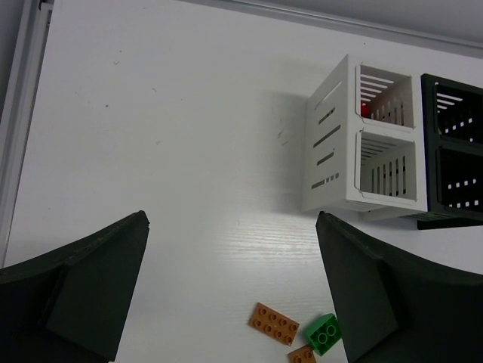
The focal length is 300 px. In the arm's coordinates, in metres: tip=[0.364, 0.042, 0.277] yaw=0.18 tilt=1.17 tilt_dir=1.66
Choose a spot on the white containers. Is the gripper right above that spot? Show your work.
White containers: at (330, 144)
Spot straight below the gripper: (198, 250)
Offset right in the picture ≈ 0.158 m
Offset up in the picture ≈ 0.131 m
Picture right, in the arm's axes = (cos(yaw), sin(yaw)) = (cos(0.18), sin(0.18)) = (0.984, 0.179)
Picture up, in the arm's axes = (-sin(yaw), cos(yaw)) = (-0.179, 0.984)
Move = offset right × picture right + offset up × picture up = 0.158 × (0.984, 0.179) + 0.131 × (-0.179, 0.984) = (0.132, 0.157) m
Target = tip + move = (0.364, 0.042) + (0.132, 0.157) = (0.496, 0.199) m
Length of the move = √(0.132² + 0.157²) = 0.205 m
Lined up (within 0.02 m)? 0.205 ≥ 0.02, so no
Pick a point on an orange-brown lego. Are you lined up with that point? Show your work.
Orange-brown lego: at (275, 324)
Spot straight below the gripper: (198, 250)
Offset right in the picture ≈ 0.106 m
Offset up in the picture ≈ -0.095 m
Picture right, in the arm's axes = (cos(yaw), sin(yaw)) = (cos(0.18), sin(0.18)) = (0.984, 0.179)
Picture up, in the arm's axes = (-sin(yaw), cos(yaw)) = (-0.179, 0.984)
Move = offset right × picture right + offset up × picture up = 0.106 × (0.984, 0.179) + (-0.095) × (-0.179, 0.984) = (0.121, -0.075) m
Target = tip + move = (0.364, 0.042) + (0.121, -0.075) = (0.485, -0.033) m
Length of the move = √(0.121² + (-0.075)²) = 0.142 m
Lined up (within 0.02 m)? 0.142 ≥ 0.02, so no
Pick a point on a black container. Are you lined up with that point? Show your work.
Black container: at (462, 198)
Spot straight below the gripper: (198, 250)
Offset right in the picture ≈ 0.358 m
Offset up in the picture ≈ 0.068 m
Picture right, in the arm's axes = (cos(yaw), sin(yaw)) = (cos(0.18), sin(0.18)) = (0.984, 0.179)
Picture up, in the arm's axes = (-sin(yaw), cos(yaw)) = (-0.179, 0.984)
Move = offset right × picture right + offset up × picture up = 0.358 × (0.984, 0.179) + 0.068 × (-0.179, 0.984) = (0.340, 0.131) m
Target = tip + move = (0.364, 0.042) + (0.340, 0.131) = (0.704, 0.173) m
Length of the move = √(0.340² + 0.131²) = 0.364 m
Lined up (within 0.02 m)? 0.364 ≥ 0.02, so no
